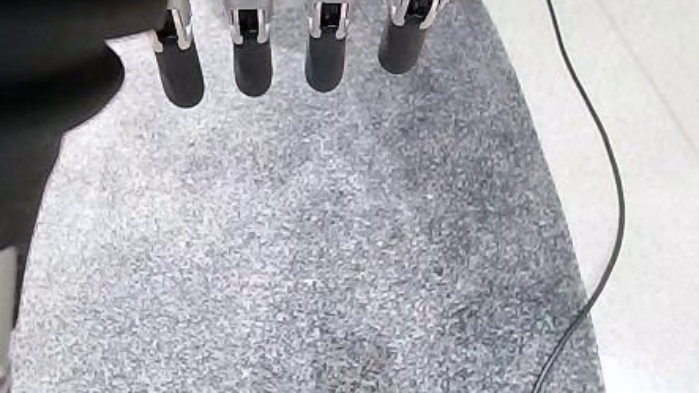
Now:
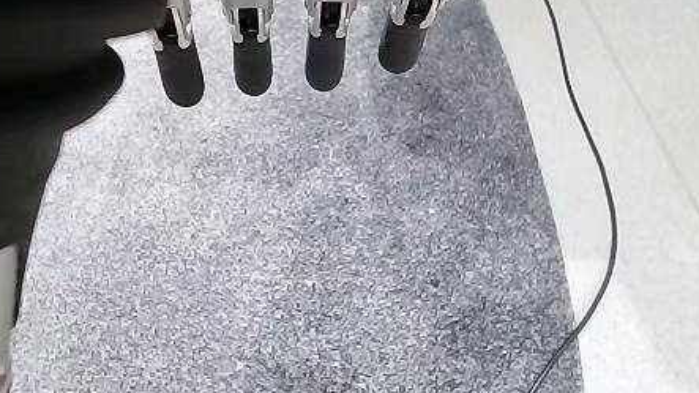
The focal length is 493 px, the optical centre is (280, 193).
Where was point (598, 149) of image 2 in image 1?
[600, 116]
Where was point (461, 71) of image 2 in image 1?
[450, 48]
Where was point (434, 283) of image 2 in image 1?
[438, 271]
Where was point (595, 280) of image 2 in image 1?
[605, 253]
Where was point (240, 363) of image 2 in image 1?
[246, 371]
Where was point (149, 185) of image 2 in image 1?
[139, 195]
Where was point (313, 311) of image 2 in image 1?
[315, 311]
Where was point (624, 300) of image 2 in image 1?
[636, 271]
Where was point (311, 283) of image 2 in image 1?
[312, 282]
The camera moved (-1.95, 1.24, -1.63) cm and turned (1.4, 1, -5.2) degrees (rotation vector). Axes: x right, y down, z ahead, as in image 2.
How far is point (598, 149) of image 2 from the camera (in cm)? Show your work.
Match in image 1: (600, 116)
Lens distortion: small
Without the rotation = (600, 116) rotated by (-1.4, -1, 5.2) degrees = (592, 158)
Shift in y = 158 - 149 = 9 px, too small to triangulate
Estimated depth ~ 65.5 cm
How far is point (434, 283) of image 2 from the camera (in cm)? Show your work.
Match in image 1: (438, 271)
Lens distortion: small
Without the rotation = (438, 271) rotated by (-1.4, -1, 5.2) degrees = (421, 297)
Shift in y = 297 - 283 = 14 px
Pixels from centre = 297 - 193 = 104 px
Depth = (focal length * move down - pixels from centre * move ahead) / shift = (493 * 1.24 - 104 * (-1.63)) / 14 = (611.32 - (-169.52)) / 14 = 780.84 / 14 = 55.8 cm
